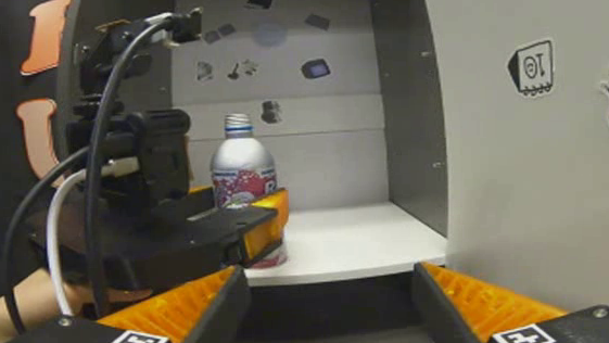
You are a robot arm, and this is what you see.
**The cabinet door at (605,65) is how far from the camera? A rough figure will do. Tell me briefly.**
About 11 centimetres.

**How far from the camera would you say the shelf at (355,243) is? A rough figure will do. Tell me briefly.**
Roughly 43 centimetres from the viewpoint.

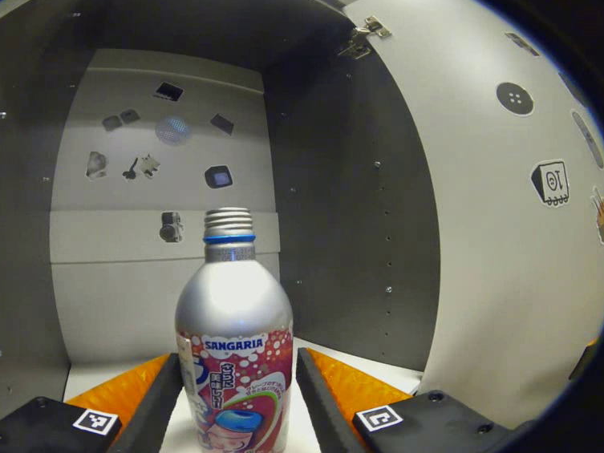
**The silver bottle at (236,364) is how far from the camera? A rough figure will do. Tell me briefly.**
About 9 centimetres.

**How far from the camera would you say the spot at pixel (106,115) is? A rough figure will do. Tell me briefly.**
Roughly 26 centimetres from the viewpoint.

